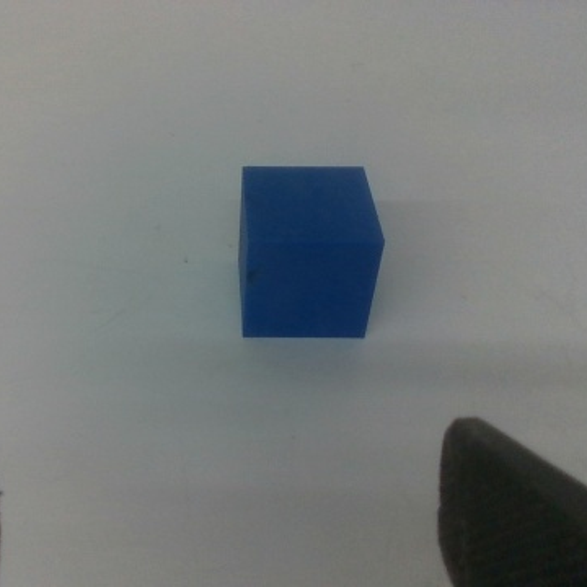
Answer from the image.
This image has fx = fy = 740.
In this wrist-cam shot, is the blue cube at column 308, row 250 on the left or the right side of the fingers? right
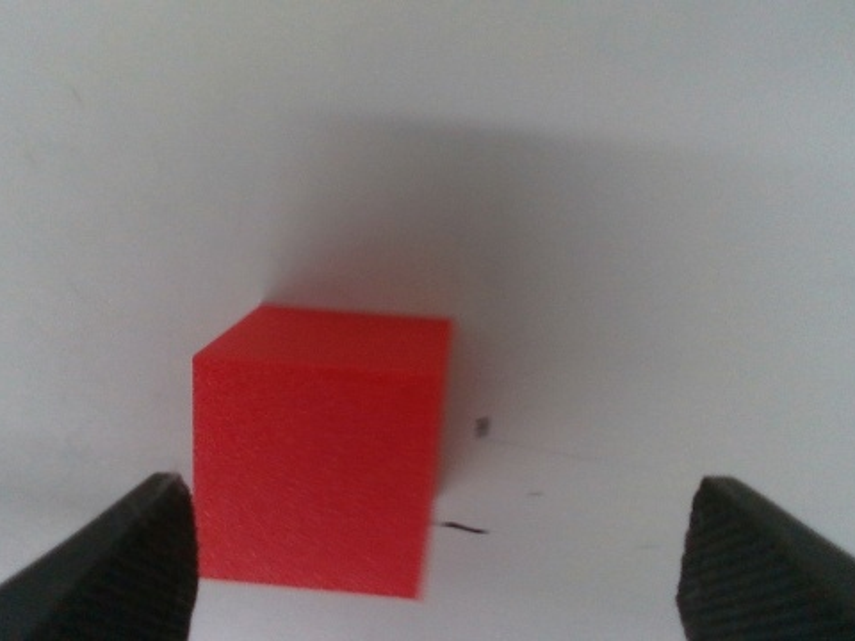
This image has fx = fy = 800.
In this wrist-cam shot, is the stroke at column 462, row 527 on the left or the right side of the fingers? right
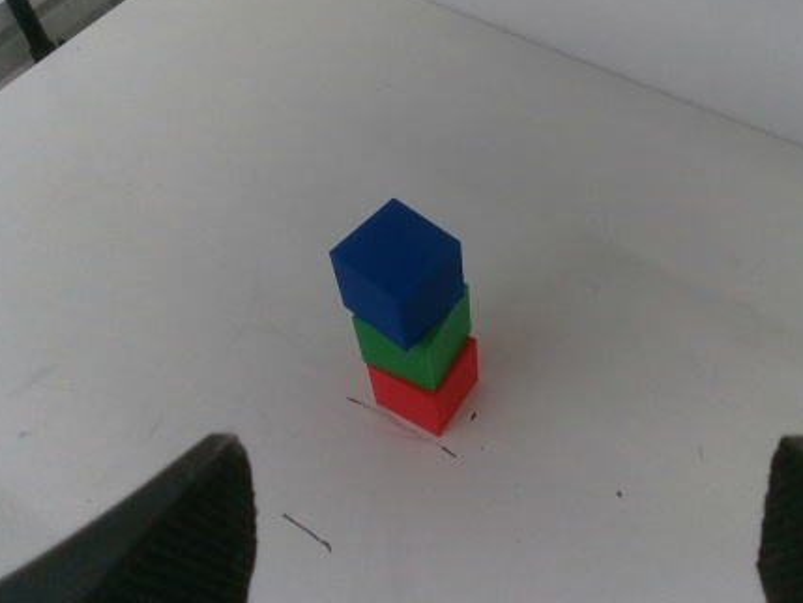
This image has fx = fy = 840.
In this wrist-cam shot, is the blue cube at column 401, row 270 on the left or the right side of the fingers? left
